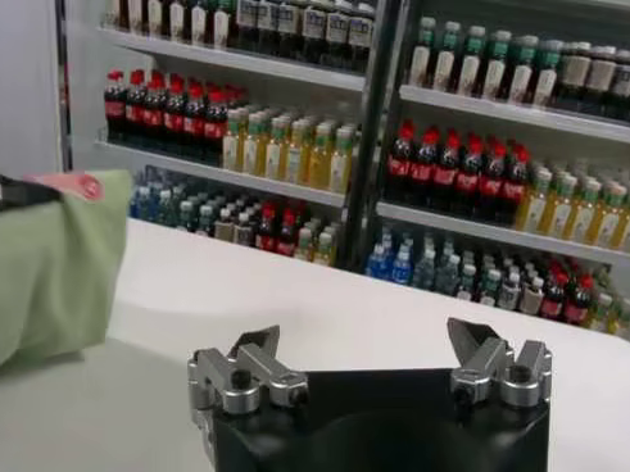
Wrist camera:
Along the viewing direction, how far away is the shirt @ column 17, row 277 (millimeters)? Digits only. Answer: 313
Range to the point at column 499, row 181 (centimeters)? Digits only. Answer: 125.4
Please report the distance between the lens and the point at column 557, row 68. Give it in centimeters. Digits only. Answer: 116.2
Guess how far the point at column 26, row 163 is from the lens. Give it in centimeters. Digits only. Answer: 243.8
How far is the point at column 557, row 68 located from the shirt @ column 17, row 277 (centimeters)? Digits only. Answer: 134.1
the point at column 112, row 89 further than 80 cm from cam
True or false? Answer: true
